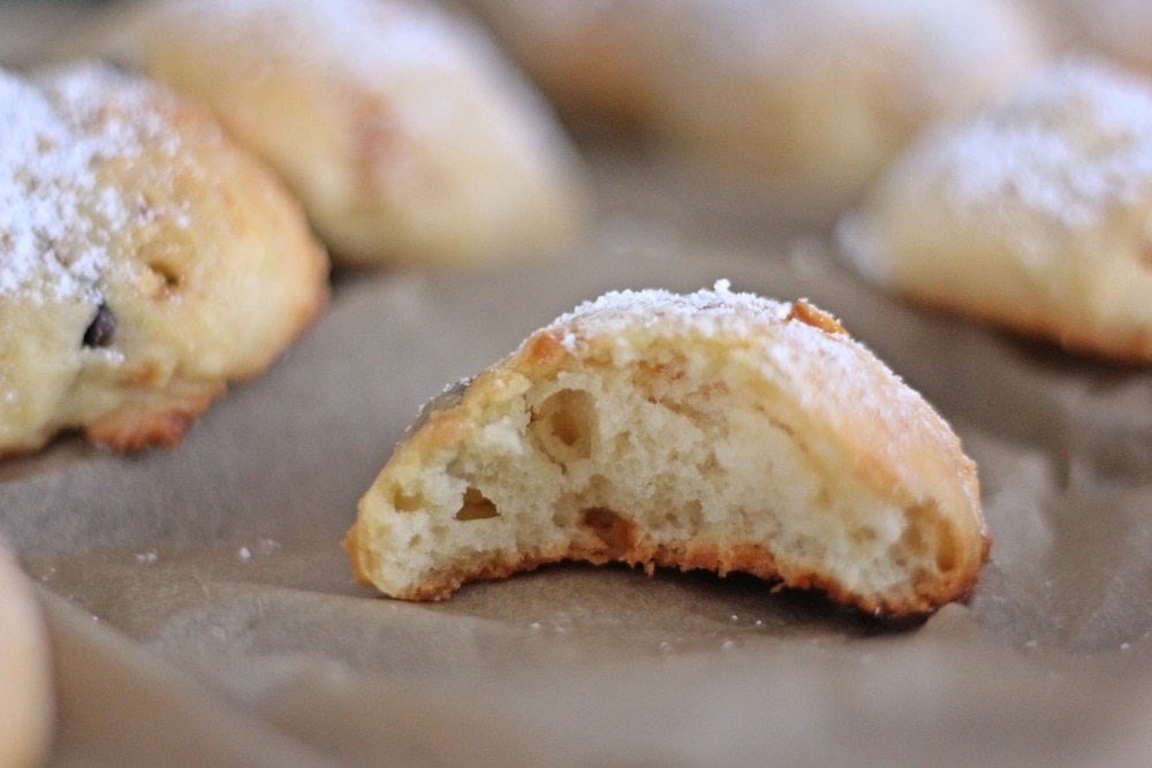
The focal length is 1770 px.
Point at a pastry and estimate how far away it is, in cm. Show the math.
Position in the image: (681, 462)
Edge pixels: (391, 462), (971, 466)
Size in the image = √((971 - 391)² + (466 - 462)²) = 580 px
Physical size ≈ 6.0 cm
Depth = focal length · physical size / size in the image = 1770 · 6.0 / 580 = 18.3 cm
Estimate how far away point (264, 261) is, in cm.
22.1
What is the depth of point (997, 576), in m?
0.194
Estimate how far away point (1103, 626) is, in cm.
18.5
